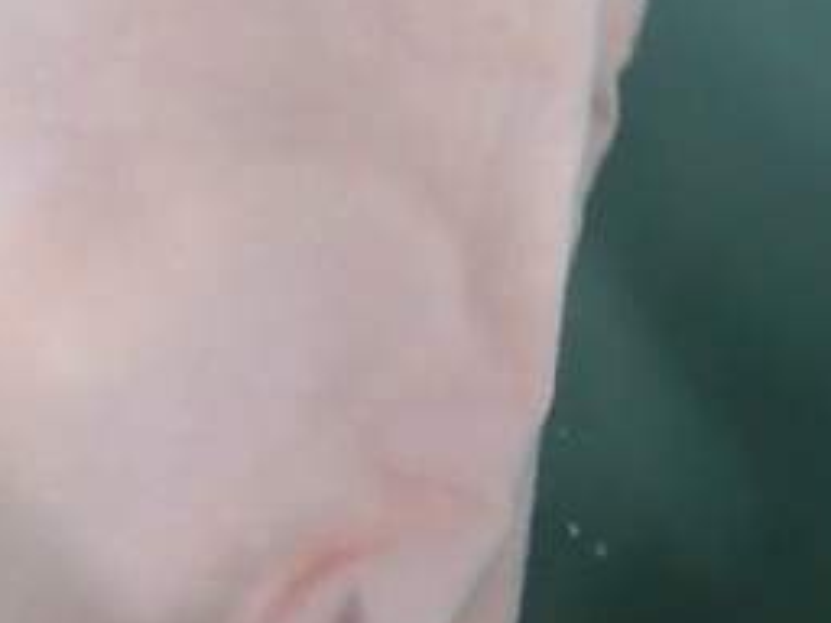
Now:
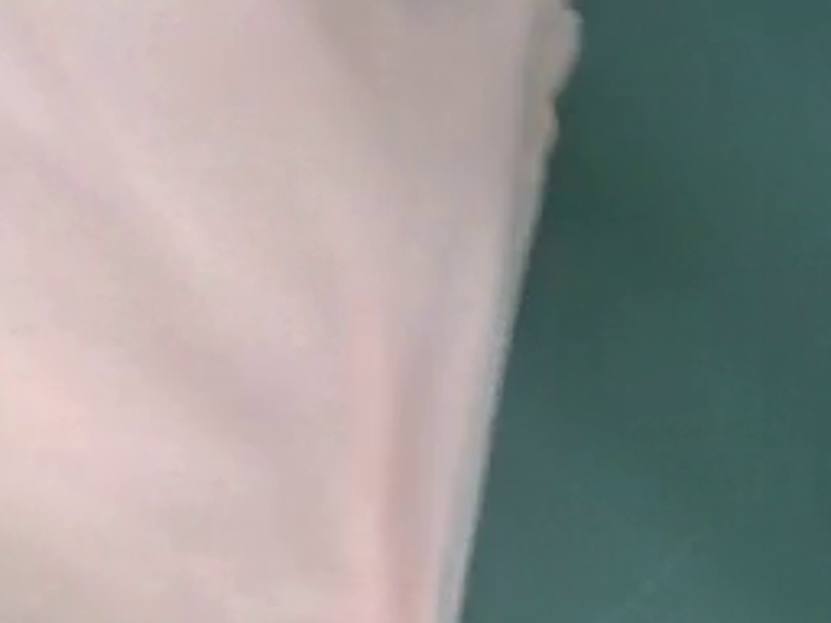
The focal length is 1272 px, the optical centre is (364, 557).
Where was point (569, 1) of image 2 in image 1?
moved
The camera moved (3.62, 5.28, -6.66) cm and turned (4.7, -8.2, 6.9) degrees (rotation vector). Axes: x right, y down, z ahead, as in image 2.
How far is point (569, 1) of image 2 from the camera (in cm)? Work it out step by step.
Match in image 1: it moved, so can't triangulate
Depth ≈ 25.0 cm
